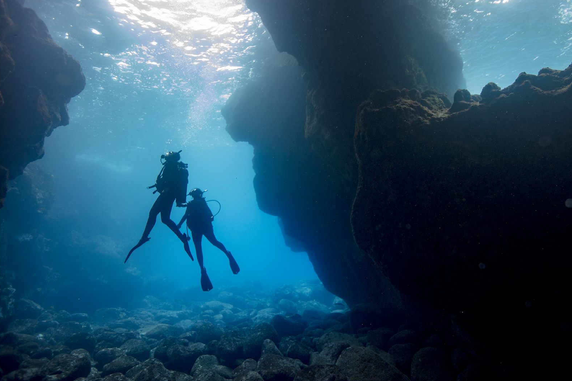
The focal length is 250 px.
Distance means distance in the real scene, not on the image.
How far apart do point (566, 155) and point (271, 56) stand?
13191 mm

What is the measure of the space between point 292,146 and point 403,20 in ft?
22.4

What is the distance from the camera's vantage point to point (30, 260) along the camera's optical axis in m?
20.2

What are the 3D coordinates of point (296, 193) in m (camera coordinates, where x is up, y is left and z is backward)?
(-0.09, -0.71, -13.01)

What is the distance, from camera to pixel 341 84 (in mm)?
6929

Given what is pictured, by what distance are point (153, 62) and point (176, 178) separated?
12903 mm

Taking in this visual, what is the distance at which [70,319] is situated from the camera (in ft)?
63.3

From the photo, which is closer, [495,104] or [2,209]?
[495,104]

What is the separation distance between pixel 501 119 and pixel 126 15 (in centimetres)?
1602

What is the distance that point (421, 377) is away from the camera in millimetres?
4897

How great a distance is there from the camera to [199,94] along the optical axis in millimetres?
21081

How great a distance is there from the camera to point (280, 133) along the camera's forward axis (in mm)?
12877

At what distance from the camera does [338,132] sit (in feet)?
24.2

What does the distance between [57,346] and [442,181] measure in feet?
48.1

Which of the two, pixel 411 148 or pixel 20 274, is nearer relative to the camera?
pixel 411 148

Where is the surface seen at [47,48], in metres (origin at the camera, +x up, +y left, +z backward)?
(4.26, 6.95, -8.42)

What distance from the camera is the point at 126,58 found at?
54.2 ft

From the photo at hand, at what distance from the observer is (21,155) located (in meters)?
9.00

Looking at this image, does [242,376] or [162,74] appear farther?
[162,74]

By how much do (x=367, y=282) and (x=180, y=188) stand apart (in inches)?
288

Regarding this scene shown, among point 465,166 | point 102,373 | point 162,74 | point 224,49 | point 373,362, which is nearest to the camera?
point 465,166

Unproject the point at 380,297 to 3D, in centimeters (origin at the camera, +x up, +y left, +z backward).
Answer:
(-377, -345, -875)

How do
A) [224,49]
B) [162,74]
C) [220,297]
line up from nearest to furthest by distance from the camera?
[224,49], [162,74], [220,297]
